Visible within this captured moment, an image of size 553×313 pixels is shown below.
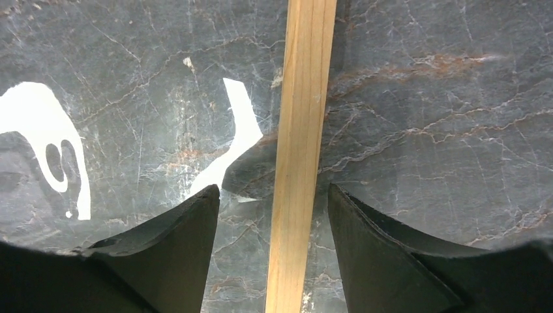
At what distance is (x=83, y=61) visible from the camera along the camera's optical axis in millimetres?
151

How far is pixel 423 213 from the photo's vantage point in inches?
5.90

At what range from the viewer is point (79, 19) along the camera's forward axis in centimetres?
14.5

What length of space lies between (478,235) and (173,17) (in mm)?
195

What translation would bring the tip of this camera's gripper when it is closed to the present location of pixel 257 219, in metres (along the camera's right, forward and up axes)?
(-0.009, 0.013, -0.019)

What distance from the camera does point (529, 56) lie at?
0.410 feet

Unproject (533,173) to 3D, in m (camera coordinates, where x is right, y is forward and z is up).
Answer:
(0.128, 0.138, -0.008)

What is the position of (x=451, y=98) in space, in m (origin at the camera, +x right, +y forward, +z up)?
(0.084, 0.134, 0.028)

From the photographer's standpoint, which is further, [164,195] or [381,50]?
[164,195]

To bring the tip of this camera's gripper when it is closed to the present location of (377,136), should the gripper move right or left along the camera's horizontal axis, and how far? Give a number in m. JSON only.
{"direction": "right", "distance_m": 0.053}

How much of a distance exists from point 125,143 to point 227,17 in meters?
0.090

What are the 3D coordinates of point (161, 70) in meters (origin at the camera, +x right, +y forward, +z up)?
(-0.060, 0.147, 0.046)

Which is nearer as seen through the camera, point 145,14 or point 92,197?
point 145,14

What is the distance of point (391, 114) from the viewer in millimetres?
139

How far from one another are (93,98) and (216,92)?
2.80 inches

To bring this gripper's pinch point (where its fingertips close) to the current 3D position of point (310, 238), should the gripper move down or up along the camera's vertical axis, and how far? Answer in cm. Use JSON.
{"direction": "down", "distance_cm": 2.9}

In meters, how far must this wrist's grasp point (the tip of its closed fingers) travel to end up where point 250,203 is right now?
0.019

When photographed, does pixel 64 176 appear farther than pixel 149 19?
Yes

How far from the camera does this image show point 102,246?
0.232 feet

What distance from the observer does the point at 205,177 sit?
16.0cm

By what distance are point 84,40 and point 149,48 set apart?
0.037 meters

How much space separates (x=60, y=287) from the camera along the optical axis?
0.045 metres

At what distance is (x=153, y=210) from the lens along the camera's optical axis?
0.557ft

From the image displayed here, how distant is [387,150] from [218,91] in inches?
3.62

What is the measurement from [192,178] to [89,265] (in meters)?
0.115
